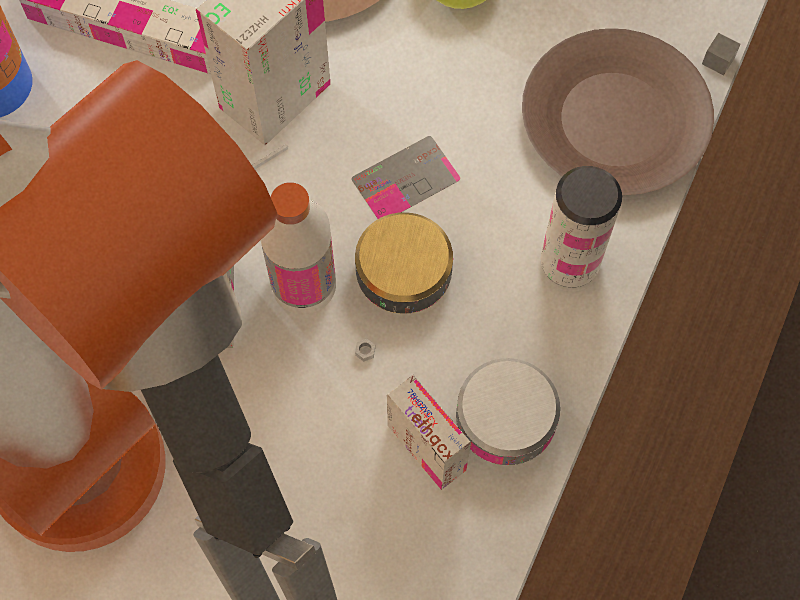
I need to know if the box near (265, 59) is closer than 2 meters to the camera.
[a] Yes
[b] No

[a] Yes

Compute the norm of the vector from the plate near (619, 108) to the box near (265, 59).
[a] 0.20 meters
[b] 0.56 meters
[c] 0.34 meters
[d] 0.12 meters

[c] 0.34 meters

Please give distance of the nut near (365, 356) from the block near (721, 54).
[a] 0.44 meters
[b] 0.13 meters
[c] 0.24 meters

[a] 0.44 meters

